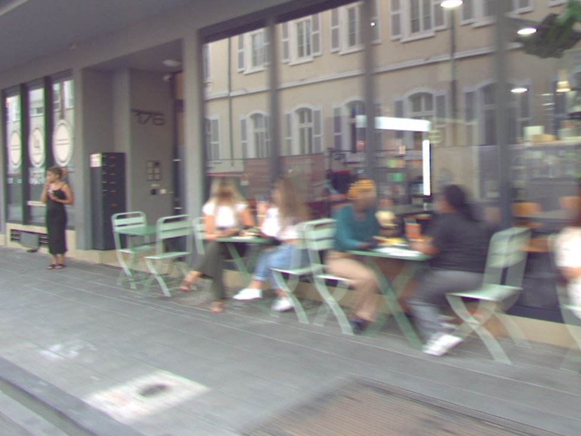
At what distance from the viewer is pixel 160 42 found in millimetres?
8043

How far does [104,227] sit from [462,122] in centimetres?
702

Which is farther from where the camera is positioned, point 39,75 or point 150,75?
point 39,75

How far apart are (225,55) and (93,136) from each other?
3.45 meters

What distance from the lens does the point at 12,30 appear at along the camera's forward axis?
8.93 m

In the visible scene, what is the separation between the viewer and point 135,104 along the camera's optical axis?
10.0m

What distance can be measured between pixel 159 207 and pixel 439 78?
18.2 ft

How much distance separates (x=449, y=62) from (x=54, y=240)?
23.9 ft

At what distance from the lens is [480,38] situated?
16934 millimetres

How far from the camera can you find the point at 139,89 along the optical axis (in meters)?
10.0

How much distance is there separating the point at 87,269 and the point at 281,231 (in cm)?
507

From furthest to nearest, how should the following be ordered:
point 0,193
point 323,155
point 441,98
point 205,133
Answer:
point 0,193 > point 441,98 > point 323,155 > point 205,133

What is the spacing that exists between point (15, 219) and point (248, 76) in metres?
7.39

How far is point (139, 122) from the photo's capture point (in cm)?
1005

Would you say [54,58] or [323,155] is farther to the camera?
[54,58]

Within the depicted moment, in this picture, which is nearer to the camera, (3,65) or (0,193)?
(3,65)

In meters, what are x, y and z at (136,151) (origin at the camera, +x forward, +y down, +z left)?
(10.06, -1.08, 2.50)

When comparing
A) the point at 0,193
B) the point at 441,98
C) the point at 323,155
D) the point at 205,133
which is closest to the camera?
the point at 205,133

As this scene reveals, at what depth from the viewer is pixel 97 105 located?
33.3ft

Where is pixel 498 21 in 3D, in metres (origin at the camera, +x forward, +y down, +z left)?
(4.28, -1.46, -1.60)

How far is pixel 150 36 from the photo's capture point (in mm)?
8251

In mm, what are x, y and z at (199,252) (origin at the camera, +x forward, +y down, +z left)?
(6584, 347, 947)

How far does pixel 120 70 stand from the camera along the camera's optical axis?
1003 cm
